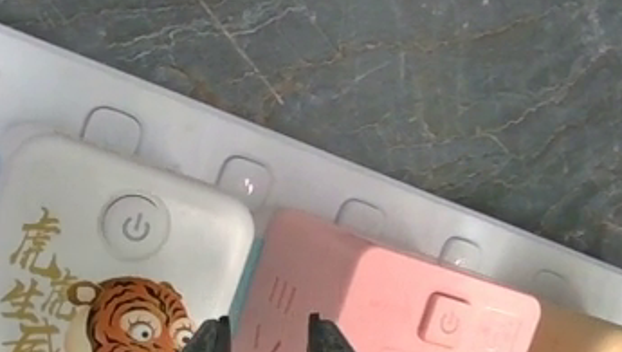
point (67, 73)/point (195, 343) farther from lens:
point (67, 73)
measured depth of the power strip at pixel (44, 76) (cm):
21.0
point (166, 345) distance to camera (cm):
16.9
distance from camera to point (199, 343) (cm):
12.5
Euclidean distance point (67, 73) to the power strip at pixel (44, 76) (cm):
0.6
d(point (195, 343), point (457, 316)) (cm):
9.2
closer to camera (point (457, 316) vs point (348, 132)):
point (457, 316)
